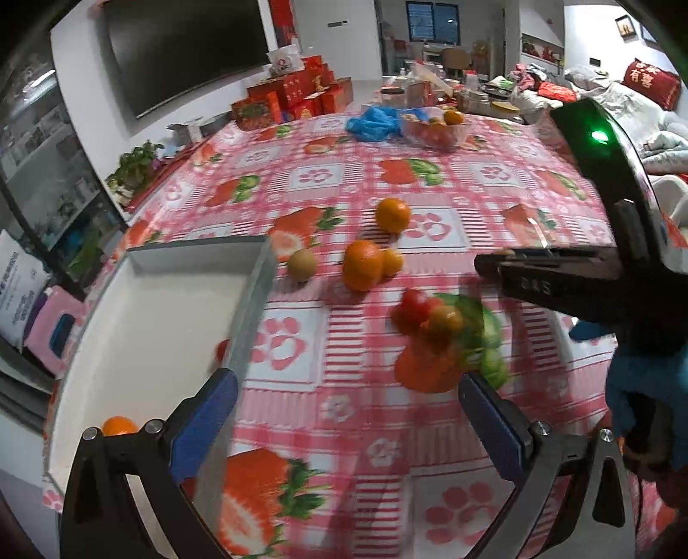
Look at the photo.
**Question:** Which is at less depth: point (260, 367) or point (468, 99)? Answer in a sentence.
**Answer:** Out of point (260, 367) and point (468, 99), closest to the camera is point (260, 367).

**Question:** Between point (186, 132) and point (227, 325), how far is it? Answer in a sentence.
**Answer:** Point (227, 325) and point (186, 132) are 196 centimeters apart.

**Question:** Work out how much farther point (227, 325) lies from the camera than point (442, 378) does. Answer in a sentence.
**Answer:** Point (227, 325) is farther from the camera than point (442, 378) by 4 centimeters.

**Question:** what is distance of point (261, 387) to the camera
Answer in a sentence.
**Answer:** The depth at point (261, 387) is 17 centimeters.

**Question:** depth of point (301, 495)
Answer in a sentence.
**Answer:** From where the picture was taken, point (301, 495) is about 12 centimeters away.

